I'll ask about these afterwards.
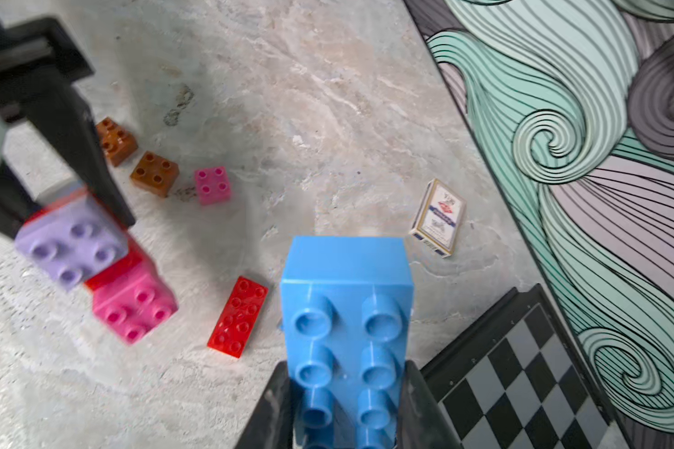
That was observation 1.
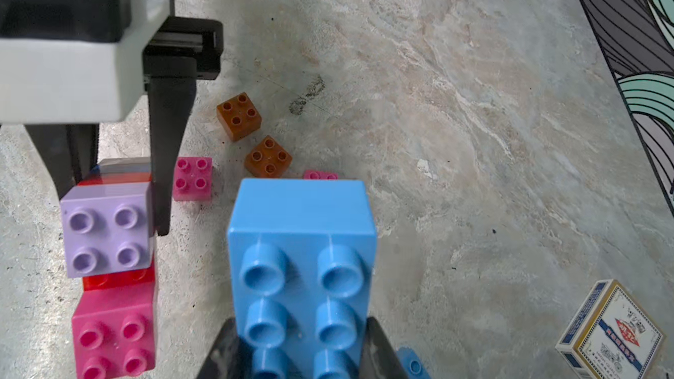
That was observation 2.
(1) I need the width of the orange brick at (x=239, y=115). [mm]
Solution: around 34 mm
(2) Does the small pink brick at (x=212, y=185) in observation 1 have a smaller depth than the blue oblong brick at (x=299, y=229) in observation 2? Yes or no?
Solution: no
